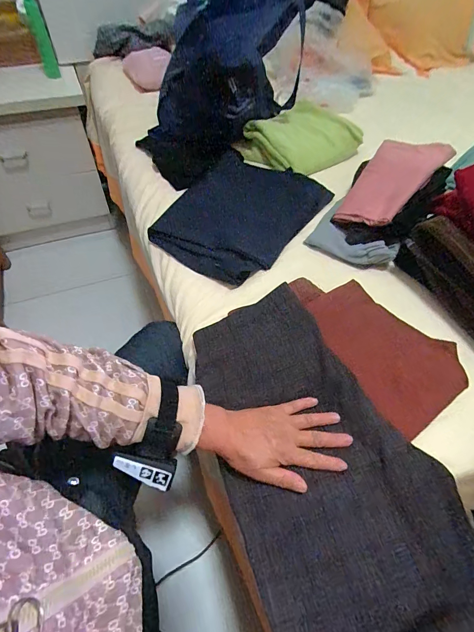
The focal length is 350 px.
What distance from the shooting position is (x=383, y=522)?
14.76 inches

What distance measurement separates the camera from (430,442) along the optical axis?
0.42 m

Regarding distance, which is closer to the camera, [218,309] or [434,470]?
[434,470]

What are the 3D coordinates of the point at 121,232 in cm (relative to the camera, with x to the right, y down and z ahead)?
(-42.2, -30.3, 126.8)

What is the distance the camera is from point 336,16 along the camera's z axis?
1.08 m

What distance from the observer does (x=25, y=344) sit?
10.93 inches

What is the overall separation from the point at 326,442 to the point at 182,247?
0.40 m

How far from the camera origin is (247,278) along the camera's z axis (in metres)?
0.58

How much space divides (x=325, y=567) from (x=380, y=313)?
13.12 inches

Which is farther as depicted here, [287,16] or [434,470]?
[287,16]

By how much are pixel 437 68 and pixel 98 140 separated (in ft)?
3.60

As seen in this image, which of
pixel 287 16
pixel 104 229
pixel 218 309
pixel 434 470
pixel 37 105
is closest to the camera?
pixel 434 470

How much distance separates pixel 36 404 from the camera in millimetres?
281

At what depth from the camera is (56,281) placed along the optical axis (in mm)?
1356

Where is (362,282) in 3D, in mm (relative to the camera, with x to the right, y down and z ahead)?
(200, -54, 557)

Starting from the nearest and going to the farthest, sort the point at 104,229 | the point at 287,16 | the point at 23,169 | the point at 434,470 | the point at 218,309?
the point at 434,470
the point at 218,309
the point at 287,16
the point at 23,169
the point at 104,229

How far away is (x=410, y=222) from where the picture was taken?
0.57 metres

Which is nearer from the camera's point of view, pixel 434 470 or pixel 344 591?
pixel 344 591

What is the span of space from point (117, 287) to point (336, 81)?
3.291 ft

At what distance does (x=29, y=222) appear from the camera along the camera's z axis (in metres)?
1.18

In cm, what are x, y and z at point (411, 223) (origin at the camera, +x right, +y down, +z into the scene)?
(28.7, -15.2, 57.2)

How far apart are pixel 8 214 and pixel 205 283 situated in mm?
913

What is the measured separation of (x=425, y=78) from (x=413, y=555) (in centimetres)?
132.0
